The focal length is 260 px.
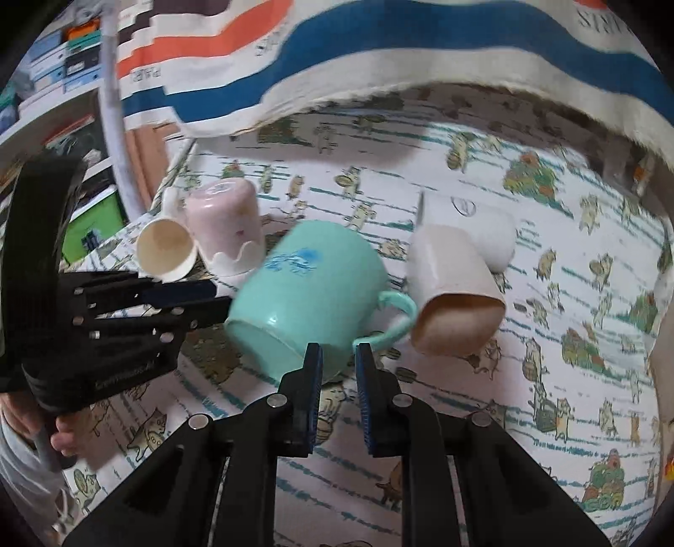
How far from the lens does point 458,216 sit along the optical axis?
232 mm

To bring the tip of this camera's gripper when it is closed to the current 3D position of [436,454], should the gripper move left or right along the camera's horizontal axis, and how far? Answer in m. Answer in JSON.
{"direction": "right", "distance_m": 0.025}

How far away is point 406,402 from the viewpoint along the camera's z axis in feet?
0.25

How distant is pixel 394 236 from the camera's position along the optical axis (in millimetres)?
327

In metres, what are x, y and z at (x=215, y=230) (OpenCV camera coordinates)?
(-0.124, -0.054, 0.238)

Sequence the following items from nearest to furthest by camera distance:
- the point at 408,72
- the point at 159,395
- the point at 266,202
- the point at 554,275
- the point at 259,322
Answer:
the point at 259,322 → the point at 159,395 → the point at 408,72 → the point at 554,275 → the point at 266,202

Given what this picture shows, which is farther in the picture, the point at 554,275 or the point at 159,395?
the point at 554,275

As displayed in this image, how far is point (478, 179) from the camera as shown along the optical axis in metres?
0.27

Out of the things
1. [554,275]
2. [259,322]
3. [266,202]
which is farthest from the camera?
[266,202]

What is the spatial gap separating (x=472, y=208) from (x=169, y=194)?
32.7cm

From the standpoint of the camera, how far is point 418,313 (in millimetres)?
164

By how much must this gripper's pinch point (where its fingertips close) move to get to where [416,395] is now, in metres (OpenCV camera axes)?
(0.056, 0.044, 0.040)

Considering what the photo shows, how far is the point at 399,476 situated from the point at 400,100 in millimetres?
486

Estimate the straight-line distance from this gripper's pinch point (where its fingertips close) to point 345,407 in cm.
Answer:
6.1

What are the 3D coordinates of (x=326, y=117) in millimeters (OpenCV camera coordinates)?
(-16, -245, 323)

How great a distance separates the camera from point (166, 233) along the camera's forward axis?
26.2 centimetres

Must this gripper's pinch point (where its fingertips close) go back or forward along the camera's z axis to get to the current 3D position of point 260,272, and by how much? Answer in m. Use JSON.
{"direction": "forward", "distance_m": 0.022}

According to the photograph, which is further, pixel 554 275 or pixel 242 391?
pixel 554 275

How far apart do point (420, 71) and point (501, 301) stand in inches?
9.34

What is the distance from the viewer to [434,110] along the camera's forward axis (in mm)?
313

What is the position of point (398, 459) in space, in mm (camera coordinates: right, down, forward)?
(39, 112, 134)

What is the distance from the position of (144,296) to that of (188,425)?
12.0 cm

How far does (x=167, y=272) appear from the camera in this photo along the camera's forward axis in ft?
0.90

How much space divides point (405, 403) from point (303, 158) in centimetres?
38.9

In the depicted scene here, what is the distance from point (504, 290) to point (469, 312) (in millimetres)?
91

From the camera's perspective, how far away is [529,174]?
231mm
